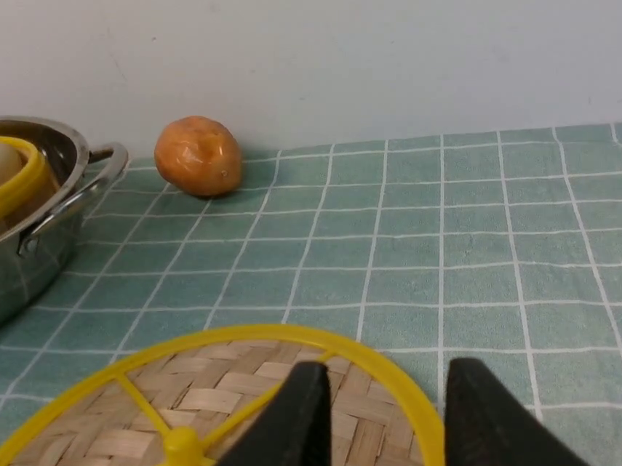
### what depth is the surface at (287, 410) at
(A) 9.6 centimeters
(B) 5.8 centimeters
A

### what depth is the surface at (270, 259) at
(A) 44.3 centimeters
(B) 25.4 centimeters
A

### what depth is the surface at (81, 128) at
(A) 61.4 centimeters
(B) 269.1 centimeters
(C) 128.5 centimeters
A

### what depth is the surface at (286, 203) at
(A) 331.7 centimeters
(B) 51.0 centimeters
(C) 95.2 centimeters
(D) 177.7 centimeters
B

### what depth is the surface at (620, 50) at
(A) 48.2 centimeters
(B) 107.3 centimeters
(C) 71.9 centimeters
A

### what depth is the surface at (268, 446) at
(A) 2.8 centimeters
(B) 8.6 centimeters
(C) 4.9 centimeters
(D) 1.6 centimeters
B

